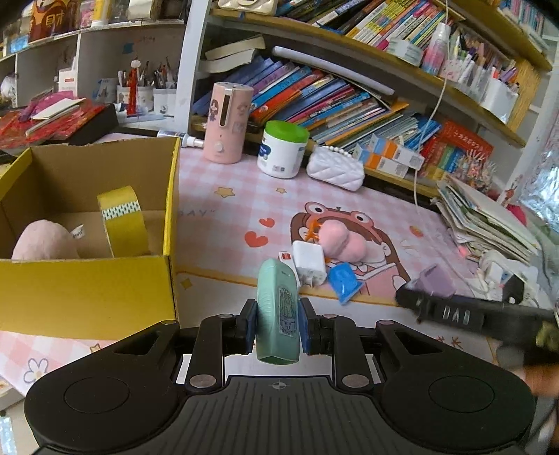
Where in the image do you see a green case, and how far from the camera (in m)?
[278,312], 0.129 m

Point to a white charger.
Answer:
(309, 263)

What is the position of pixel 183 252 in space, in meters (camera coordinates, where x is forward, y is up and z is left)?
(0.315, -0.014, 0.122)

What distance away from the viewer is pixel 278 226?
0.40 meters

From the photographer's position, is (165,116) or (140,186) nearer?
(140,186)

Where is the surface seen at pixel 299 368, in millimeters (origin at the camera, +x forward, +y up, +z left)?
(238, -125, -19)

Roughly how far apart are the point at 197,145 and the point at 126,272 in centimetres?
45.8

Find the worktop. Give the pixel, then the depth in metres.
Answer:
[224, 224], 0.375 metres

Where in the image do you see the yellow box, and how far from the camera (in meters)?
[84,294], 0.151 meters

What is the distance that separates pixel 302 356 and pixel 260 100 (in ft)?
1.88

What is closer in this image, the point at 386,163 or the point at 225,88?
the point at 225,88

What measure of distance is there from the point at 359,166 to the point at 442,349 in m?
0.53

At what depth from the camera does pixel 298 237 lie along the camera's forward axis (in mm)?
395

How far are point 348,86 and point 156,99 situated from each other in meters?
0.56

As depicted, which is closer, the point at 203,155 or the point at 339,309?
the point at 339,309

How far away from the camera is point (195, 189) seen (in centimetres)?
42.5

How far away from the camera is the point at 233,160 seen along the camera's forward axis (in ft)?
1.71

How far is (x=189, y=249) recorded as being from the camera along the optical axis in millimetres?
322

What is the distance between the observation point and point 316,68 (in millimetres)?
523

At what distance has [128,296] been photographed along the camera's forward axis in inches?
6.57

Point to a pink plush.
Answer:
(45, 242)

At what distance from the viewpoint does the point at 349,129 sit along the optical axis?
0.60m
